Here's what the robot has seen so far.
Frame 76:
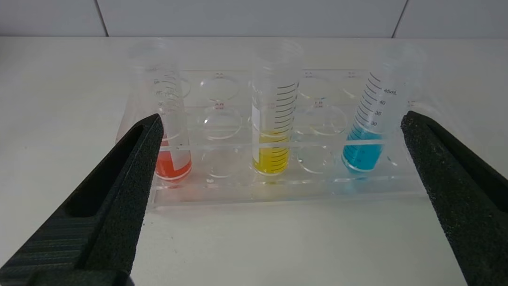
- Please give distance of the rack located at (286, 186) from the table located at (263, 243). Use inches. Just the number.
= 2.1
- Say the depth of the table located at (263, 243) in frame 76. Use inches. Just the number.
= 9.3
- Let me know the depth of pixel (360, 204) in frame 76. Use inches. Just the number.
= 10.3
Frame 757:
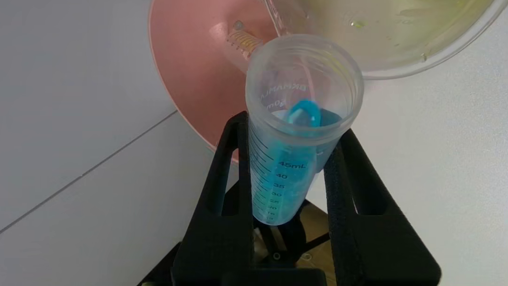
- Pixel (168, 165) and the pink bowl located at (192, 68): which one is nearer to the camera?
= pink bowl located at (192, 68)
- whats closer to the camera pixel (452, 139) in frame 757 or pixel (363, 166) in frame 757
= pixel (363, 166) in frame 757
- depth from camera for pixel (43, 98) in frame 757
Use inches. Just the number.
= 10.3
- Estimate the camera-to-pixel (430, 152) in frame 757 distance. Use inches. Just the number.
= 9.3
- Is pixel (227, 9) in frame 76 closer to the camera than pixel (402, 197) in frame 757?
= no
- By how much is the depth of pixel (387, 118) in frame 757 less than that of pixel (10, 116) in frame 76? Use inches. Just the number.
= 2.6
